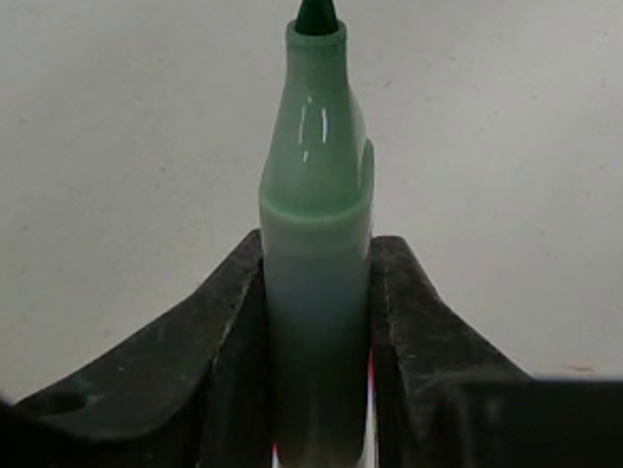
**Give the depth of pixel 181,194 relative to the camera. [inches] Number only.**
15.1

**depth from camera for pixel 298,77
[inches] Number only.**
3.8

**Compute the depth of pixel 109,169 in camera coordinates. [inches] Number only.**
15.2

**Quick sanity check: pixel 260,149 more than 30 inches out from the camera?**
no

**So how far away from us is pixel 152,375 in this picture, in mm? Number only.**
86

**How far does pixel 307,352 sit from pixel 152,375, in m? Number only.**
0.030

